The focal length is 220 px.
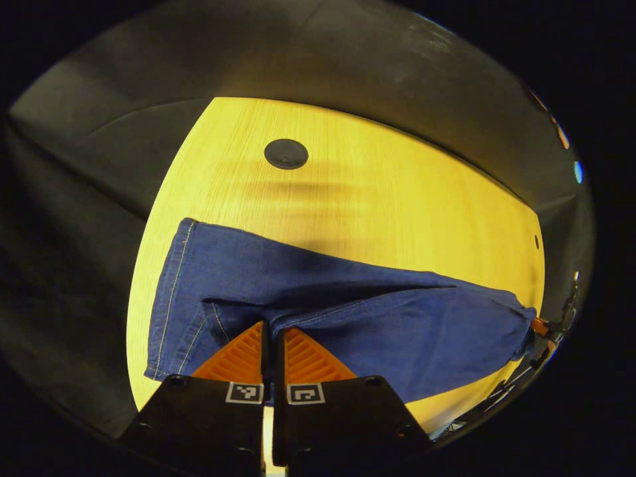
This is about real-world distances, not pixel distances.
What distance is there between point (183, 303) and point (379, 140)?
341 millimetres

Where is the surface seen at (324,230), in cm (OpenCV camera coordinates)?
(0.7, -0.9, 21.8)

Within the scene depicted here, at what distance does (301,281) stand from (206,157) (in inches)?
7.51

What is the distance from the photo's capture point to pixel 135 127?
8.76 inches

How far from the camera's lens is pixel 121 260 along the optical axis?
409mm

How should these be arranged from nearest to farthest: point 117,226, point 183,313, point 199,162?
point 183,313, point 199,162, point 117,226

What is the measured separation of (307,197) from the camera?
0.223m

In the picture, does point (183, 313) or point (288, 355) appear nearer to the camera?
point (288, 355)

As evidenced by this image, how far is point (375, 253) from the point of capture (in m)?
0.228

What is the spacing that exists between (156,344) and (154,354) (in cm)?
1.4

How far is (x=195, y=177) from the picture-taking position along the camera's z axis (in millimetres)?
197

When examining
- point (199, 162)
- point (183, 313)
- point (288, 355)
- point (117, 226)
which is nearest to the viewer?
point (288, 355)

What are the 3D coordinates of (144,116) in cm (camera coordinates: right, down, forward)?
(-28.2, -25.0, 21.2)

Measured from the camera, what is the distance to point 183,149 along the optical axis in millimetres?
202

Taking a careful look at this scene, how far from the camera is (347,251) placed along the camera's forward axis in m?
0.218

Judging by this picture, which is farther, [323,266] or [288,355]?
[323,266]

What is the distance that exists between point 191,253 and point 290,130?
209 mm

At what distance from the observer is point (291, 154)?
9.14 inches

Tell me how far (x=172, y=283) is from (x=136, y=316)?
65 millimetres

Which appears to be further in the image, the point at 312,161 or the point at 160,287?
the point at 312,161

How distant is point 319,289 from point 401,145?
279 millimetres

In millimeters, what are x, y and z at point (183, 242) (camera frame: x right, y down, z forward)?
(-126, 3, 170)

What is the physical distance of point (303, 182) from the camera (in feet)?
0.744
